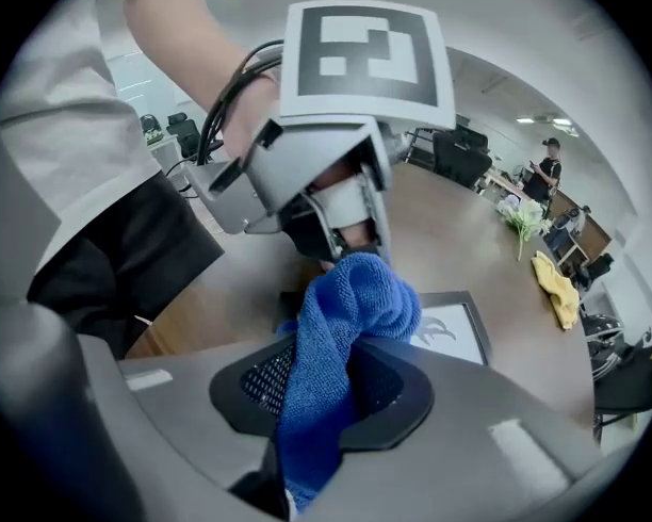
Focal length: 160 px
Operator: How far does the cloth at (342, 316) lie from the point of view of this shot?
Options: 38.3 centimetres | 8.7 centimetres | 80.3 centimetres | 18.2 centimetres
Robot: 8.7 centimetres
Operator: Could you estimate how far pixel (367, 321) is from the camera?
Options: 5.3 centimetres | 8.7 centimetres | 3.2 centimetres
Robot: 8.7 centimetres
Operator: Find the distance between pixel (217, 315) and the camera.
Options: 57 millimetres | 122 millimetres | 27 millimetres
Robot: 122 millimetres
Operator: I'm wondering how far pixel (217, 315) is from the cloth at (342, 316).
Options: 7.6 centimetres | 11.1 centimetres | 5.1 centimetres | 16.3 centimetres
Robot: 11.1 centimetres
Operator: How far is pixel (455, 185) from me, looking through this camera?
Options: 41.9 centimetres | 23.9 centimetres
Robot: 41.9 centimetres
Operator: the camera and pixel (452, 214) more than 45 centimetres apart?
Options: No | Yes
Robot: No
